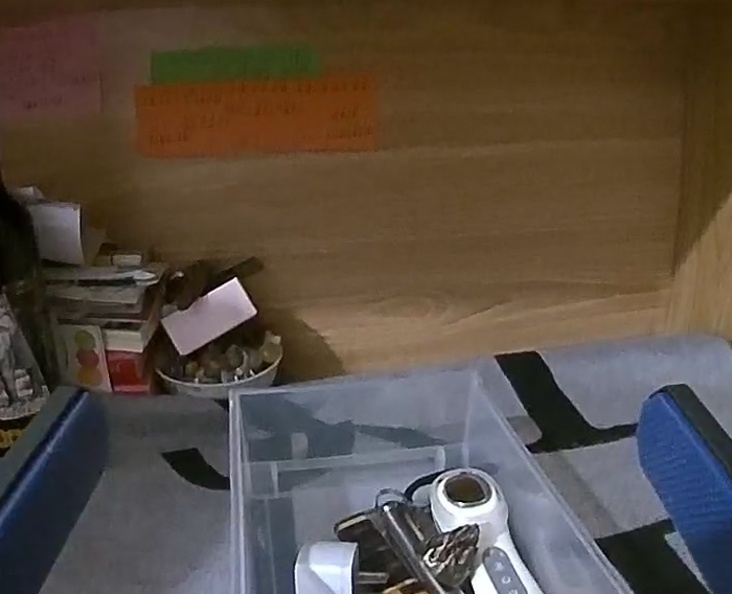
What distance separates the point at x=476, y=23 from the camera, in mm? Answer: 516mm, roughly.
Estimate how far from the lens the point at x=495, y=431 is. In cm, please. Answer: I'd say 37.6cm.
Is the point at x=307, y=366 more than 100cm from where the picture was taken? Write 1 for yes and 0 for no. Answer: 0
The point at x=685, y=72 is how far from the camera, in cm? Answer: Roughly 55.5cm.
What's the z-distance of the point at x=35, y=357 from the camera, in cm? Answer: I'd say 37.1cm.
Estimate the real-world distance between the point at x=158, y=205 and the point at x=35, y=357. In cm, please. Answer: Roughly 20.1cm in a straight line.
